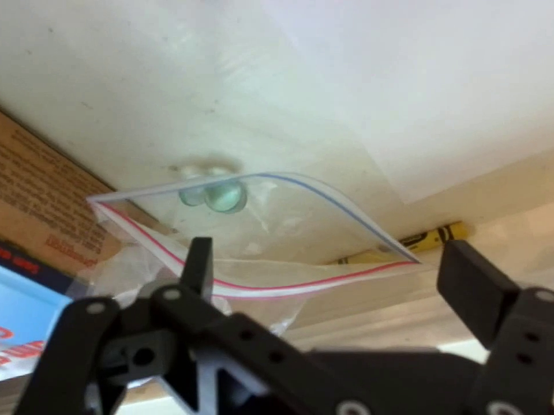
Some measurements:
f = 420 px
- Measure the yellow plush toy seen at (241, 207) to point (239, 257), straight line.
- No yellow plush toy in view, so I can't say.
- At what distance from the camera does the yellow crayon appear?
- It's about 0.244 m away.
- How far from the camera would you say point (108, 141) is?
- I'd say 0.181 m.
